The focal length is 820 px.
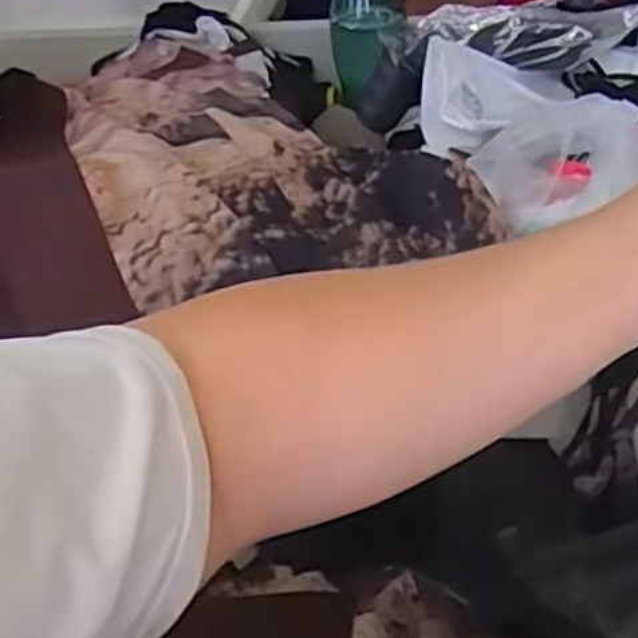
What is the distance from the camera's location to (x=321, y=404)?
0.330m

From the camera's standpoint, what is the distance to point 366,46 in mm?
1017

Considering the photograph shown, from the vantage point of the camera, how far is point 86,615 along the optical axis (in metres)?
0.233

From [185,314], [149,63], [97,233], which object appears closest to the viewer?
[185,314]

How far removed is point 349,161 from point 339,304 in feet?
1.305

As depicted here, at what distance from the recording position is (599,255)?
1.084 ft

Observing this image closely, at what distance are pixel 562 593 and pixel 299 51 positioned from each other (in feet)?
2.717

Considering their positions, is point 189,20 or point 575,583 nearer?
point 189,20

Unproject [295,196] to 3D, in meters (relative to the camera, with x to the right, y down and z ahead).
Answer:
(-0.018, -0.097, 0.642)

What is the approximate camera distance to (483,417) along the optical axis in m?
0.340

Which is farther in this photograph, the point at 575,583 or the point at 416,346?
the point at 575,583

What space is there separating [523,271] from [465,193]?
0.303 metres

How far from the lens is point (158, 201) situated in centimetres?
60.7

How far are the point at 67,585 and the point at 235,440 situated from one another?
0.351ft

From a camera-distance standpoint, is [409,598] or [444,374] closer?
[444,374]

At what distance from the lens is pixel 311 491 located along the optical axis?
13.29 inches

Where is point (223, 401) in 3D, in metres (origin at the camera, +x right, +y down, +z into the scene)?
(-0.037, 0.031, 0.329)

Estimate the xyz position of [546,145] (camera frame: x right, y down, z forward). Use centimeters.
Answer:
(17.8, -13.6, 61.8)

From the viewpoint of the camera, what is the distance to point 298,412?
329 mm

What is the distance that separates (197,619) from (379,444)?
1.348ft

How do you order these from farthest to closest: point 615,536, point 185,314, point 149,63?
1. point 615,536
2. point 149,63
3. point 185,314

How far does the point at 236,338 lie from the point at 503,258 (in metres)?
0.118

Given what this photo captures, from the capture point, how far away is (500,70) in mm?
737
